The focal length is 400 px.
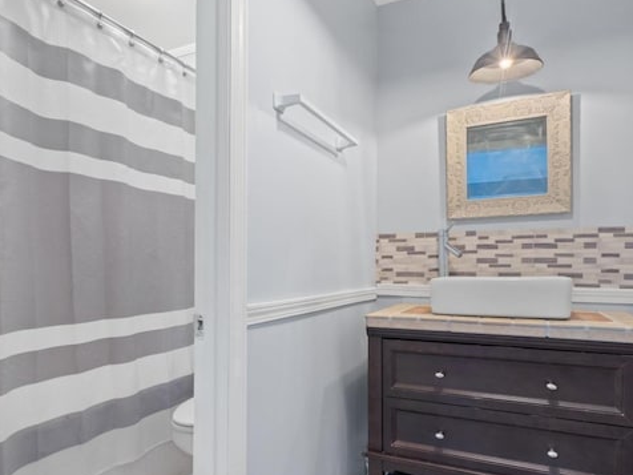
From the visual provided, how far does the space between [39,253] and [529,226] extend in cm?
199

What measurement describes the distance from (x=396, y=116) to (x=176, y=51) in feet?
4.31

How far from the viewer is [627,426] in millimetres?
1104

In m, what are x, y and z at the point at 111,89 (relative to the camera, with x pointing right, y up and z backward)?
(-0.88, 0.63, -1.77)

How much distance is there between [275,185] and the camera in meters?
1.23

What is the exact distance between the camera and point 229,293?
1.02 m

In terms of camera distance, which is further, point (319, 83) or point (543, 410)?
point (319, 83)

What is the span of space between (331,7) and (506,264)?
1.32 metres

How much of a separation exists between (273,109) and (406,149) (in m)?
0.97

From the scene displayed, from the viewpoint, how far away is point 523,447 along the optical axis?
1221 mm

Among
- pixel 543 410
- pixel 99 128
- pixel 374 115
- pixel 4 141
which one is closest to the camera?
pixel 543 410

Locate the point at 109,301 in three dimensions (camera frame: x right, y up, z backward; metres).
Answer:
(-0.89, -0.28, -1.76)

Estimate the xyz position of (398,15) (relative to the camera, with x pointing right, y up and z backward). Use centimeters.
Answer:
(42, 114, -204)

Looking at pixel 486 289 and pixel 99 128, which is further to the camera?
pixel 99 128

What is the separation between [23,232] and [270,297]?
972 mm

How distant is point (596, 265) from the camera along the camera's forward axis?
1604 mm

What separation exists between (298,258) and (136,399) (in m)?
1.13

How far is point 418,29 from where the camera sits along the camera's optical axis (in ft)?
6.53

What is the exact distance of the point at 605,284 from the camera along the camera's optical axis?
1.58 meters

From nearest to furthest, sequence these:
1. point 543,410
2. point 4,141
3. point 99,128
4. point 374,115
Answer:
point 543,410 < point 4,141 < point 99,128 < point 374,115

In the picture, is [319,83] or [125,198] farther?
[125,198]

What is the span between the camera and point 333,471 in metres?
1.52

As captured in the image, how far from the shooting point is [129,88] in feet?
6.09
